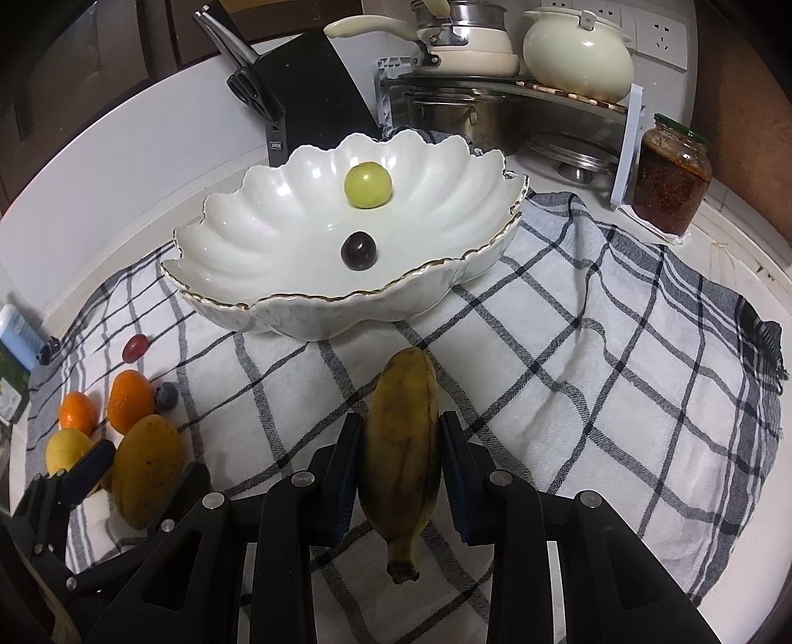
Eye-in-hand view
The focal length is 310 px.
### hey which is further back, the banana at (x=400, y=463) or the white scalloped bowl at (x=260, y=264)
Measured from the camera, the farther of the banana at (x=400, y=463) and the white scalloped bowl at (x=260, y=264) is the white scalloped bowl.

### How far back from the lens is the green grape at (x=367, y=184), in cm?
The estimated depth of the green grape at (x=367, y=184) from the camera is 26.7 cm.

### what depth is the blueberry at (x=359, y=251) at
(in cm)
From the viewpoint of this photo, the blueberry at (x=359, y=251) is 21.5 cm away.

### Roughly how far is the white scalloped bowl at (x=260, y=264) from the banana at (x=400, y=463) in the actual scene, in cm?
The segment joining the white scalloped bowl at (x=260, y=264) and the banana at (x=400, y=463) has a length of 23.0 cm.

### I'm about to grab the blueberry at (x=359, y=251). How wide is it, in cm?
Side to side, the width of the blueberry at (x=359, y=251) is about 2.8 cm.

